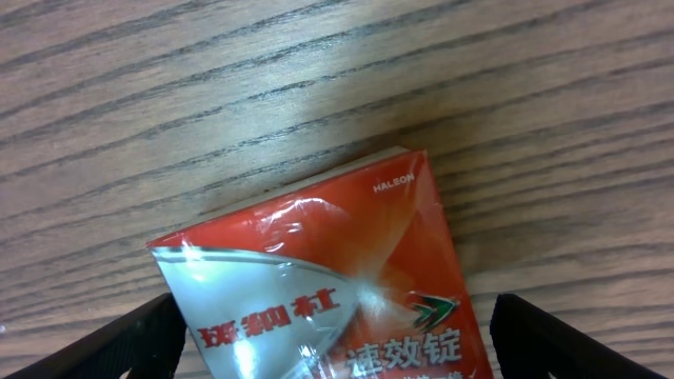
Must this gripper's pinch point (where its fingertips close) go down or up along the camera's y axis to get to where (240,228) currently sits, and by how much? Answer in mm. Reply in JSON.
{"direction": "up", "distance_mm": 26}

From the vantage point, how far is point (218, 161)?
0.105 metres

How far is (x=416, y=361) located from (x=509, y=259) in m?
0.051

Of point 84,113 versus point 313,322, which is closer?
point 313,322

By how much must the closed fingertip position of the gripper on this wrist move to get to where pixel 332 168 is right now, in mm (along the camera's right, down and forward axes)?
(0, -41, 9)

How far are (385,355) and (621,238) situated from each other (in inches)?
3.37

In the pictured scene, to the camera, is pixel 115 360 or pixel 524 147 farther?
pixel 524 147

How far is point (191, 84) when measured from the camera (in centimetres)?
10.0

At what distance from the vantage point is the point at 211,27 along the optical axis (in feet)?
0.313

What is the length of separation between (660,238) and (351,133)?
0.102m

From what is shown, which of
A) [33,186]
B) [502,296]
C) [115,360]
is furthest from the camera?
[33,186]

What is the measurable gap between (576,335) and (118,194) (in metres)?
0.128

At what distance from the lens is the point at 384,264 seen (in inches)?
3.00

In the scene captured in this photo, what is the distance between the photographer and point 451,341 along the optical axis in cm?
7.8

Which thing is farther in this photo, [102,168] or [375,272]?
[102,168]

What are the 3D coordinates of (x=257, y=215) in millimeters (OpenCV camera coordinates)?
(-17, 6, 77)

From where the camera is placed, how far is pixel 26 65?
0.100 metres

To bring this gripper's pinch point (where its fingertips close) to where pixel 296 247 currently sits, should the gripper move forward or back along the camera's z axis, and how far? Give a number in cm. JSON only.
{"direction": "back", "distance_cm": 1.8}

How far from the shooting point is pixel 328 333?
0.079 meters

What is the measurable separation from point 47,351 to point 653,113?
21.5 cm

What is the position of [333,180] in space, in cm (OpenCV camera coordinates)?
(0.0, -0.2, 7.5)

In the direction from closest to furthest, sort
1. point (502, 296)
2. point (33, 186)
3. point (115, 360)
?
point (115, 360), point (502, 296), point (33, 186)

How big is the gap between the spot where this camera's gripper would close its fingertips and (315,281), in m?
0.022

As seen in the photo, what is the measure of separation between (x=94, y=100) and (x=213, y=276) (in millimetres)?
68

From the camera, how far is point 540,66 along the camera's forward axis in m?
0.094

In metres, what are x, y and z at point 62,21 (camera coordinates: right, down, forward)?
(-0.077, -0.048, 0.097)

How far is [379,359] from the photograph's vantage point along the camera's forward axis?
0.260 feet
